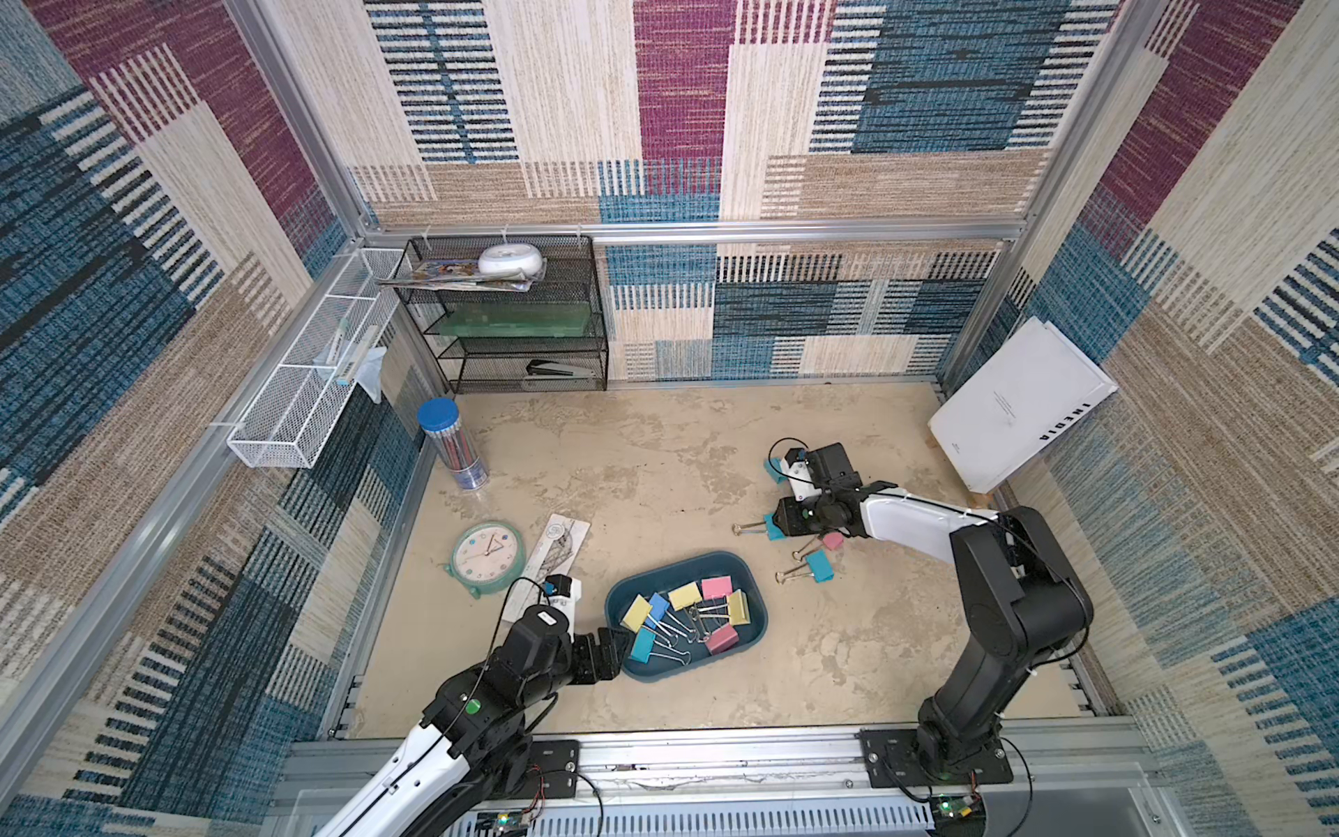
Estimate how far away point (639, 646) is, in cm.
83.9
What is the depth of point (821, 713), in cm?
80.1
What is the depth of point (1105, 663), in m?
0.84
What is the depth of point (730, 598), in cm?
89.1
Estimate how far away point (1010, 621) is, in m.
0.48
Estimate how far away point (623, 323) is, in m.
1.14
